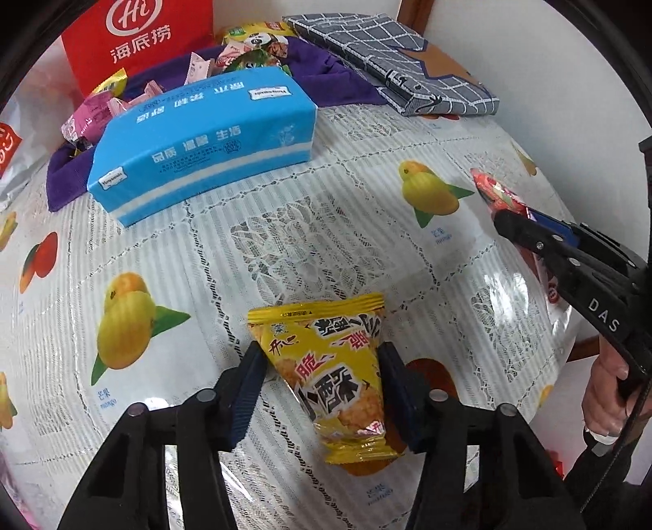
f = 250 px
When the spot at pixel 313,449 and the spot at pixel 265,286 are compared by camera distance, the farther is the spot at pixel 265,286.
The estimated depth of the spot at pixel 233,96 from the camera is twelve centimetres.
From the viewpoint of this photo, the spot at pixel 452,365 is fourteen centimetres away.
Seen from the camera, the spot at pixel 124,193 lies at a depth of twelve centimetres.
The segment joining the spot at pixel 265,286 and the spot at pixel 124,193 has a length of eleven centimetres.
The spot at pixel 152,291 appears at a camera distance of thirteen centimetres.
